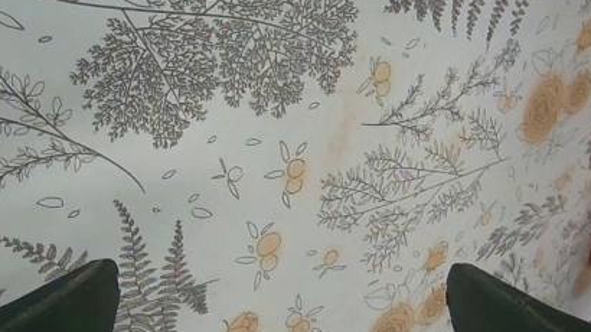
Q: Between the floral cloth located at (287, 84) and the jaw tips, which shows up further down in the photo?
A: the jaw tips
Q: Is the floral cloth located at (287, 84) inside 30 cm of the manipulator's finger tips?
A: yes
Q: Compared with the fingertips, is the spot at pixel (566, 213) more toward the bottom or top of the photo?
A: top
